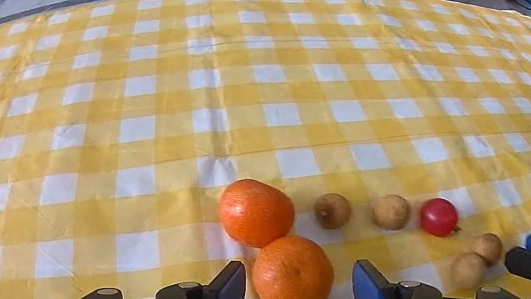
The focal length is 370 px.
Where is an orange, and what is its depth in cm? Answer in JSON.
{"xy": [292, 271], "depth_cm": 20.0}
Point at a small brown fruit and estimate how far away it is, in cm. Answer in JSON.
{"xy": [331, 208], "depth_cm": 25.1}
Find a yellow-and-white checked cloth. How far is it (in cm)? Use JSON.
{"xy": [71, 148], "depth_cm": 26.8}
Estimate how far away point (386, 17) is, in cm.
46.8
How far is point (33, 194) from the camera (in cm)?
23.6
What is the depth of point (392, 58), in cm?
40.6
